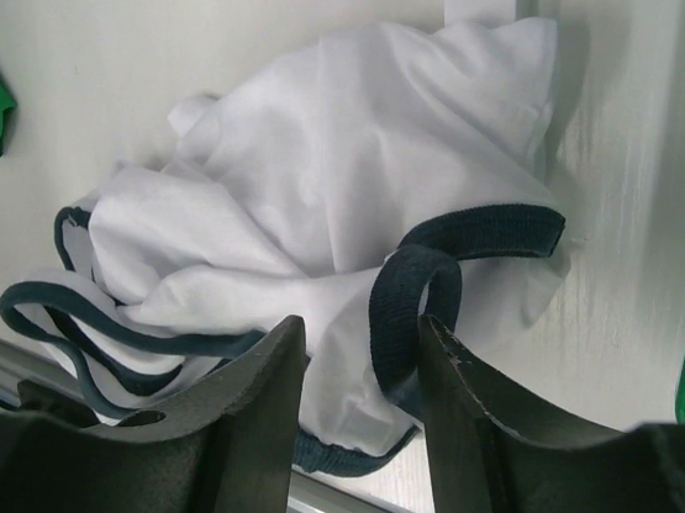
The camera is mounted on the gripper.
the navy-trimmed strap located at (509, 229) sideways distance from gripper: 5.1 cm right
the navy-trimmed strap located at (509, 229) camera depth: 16.6 cm
